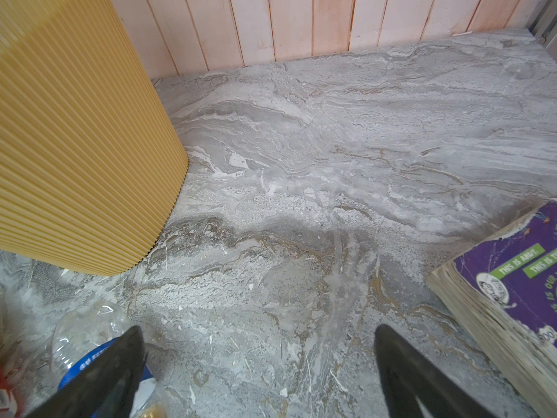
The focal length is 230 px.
If the centre marker had to be moved to sit on the yellow bin seen at (64, 160), should the marker go left or right? -> left
If the camera pans left, will the bottle seen at (87, 330) drift toward the middle of the frame? -> yes
